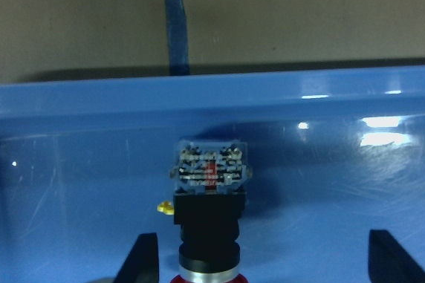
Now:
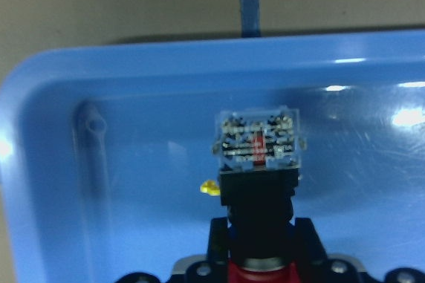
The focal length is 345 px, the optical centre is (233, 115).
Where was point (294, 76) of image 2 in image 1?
[221, 113]
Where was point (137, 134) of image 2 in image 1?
[57, 174]
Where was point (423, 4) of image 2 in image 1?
[351, 40]
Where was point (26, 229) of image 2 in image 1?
out of view
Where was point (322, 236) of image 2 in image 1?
[257, 278]
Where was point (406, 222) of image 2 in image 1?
[344, 260]
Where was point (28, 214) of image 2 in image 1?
out of view
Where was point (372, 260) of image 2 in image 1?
out of view
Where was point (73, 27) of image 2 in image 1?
out of view
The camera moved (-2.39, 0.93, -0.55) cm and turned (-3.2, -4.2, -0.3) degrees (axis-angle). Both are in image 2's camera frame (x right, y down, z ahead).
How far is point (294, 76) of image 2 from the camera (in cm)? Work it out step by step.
In image 1: (221, 113)
Lens distortion: small
Corrected for the turn = (221, 113) rotated by (3.2, 4.2, 0.3) degrees = (246, 94)
Shift in x = 246 - 294 = -48 px
Pixels from centre = 246 - 233 = 13 px
Depth = (focal length * move right - pixels from centre * move ahead) / shift = (345 * (-2.39) - 13 * (-0.55)) / (-48) = (-824.55 - (-7.15)) / (-48) = -817.4 / (-48) = 17.0 cm
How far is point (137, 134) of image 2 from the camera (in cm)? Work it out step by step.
In image 1: (57, 174)
Lens distortion: small
Corrected for the turn = (57, 174) rotated by (3.2, 4.2, 0.3) degrees = (89, 152)
Shift in x = 89 - 137 = -48 px
Pixels from centre = 89 - 233 = -144 px
Depth = (focal length * move right - pixels from centre * move ahead) / shift = (345 * (-2.39) - (-144) * (-0.55)) / (-48) = (-824.55 - 79.2) / (-48) = -903.75 / (-48) = 18.8 cm
